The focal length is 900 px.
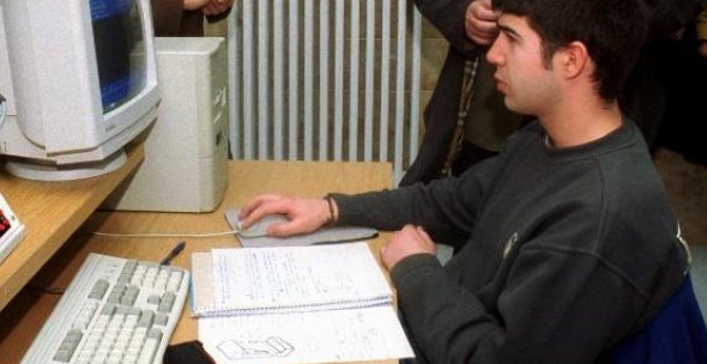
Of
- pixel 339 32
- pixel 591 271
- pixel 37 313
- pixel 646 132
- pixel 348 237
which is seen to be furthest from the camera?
pixel 339 32

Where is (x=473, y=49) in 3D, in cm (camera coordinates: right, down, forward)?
(31, -34, 231)

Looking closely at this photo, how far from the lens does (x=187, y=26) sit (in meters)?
2.43

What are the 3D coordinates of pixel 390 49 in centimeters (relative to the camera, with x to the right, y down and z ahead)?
(13, -48, 328)

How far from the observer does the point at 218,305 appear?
138 centimetres

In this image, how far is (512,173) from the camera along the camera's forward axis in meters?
1.54

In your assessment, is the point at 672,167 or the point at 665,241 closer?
the point at 665,241

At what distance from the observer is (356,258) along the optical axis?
1569 millimetres

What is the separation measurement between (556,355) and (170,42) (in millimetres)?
1024

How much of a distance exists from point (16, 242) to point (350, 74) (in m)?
2.24

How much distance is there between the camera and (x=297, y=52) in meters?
3.33

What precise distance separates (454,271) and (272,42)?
1.94 metres

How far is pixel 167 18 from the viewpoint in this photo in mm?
2253

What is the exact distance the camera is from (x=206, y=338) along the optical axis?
4.24ft

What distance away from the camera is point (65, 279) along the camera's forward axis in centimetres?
154

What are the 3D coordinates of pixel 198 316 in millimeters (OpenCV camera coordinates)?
(-233, 203, 1359)

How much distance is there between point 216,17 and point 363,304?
1.33m

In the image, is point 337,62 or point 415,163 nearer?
point 415,163

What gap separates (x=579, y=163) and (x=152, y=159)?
2.80 feet

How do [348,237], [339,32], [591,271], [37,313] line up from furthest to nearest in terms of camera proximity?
[339,32]
[348,237]
[37,313]
[591,271]

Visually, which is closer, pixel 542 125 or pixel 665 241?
pixel 665 241

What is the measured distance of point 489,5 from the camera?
7.14ft

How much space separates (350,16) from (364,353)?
7.12 ft
